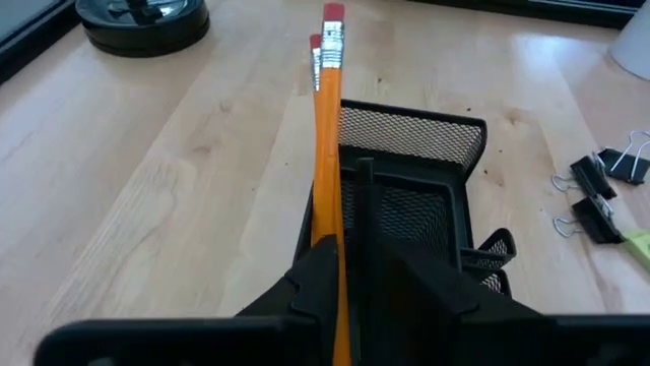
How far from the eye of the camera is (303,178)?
25.0 centimetres

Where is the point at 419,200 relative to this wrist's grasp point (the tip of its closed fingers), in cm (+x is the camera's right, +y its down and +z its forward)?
(5.6, -0.9, 12.6)

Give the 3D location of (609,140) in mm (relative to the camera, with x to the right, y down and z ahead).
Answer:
(257, -42, 296)

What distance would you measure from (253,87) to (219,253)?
0.552 ft

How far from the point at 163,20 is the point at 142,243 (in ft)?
0.76

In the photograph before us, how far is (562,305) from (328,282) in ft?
0.66

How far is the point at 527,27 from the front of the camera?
41.4 centimetres

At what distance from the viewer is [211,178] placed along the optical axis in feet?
0.80

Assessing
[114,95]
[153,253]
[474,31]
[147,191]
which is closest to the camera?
[153,253]

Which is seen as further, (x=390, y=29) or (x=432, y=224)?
(x=390, y=29)

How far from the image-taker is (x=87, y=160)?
247mm

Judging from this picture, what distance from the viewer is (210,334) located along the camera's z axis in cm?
3.5

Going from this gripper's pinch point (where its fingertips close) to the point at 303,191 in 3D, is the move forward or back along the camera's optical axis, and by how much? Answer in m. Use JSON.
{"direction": "forward", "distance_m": 0.133}

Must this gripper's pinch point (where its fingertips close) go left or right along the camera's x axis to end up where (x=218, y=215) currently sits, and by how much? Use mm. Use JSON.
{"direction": "left", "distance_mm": 85}

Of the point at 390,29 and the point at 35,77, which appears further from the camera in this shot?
the point at 390,29

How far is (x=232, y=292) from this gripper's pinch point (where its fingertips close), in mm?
118

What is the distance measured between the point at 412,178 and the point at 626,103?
26.8 cm

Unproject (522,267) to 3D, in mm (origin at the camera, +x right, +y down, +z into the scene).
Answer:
(129, 54, 216)

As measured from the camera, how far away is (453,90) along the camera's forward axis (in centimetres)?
32.6

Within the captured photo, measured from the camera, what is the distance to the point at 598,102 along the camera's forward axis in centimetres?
33.0

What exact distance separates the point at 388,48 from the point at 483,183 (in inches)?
7.63

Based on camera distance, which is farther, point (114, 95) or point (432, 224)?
point (114, 95)

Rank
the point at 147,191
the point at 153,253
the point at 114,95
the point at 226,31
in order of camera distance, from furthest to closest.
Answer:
the point at 226,31
the point at 114,95
the point at 147,191
the point at 153,253

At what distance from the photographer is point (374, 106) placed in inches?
8.92

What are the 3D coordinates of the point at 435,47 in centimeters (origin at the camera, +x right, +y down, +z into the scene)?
(12.2, -15.8, 37.2)

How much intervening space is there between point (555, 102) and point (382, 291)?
335mm

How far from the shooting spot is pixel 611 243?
0.23 meters
